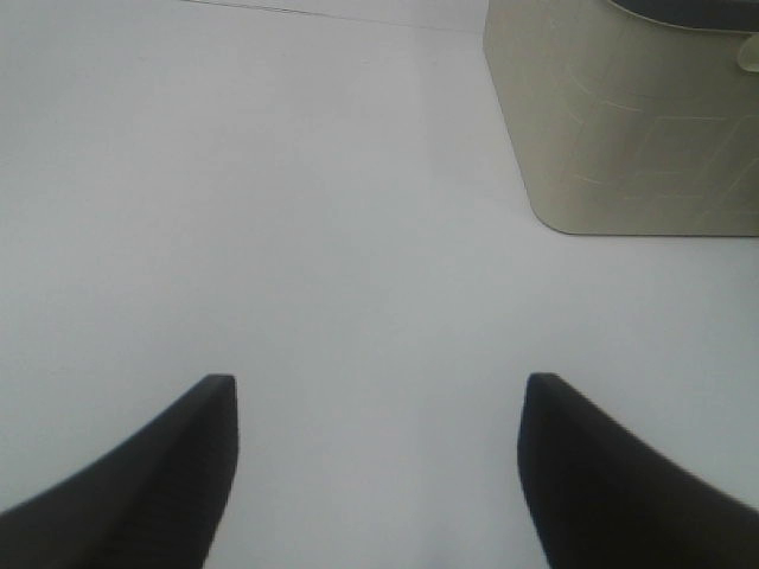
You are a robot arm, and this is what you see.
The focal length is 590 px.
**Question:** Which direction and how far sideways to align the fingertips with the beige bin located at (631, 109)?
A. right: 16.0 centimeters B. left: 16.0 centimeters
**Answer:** A.

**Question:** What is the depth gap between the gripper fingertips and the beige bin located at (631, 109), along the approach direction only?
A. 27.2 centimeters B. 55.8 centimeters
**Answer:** A.

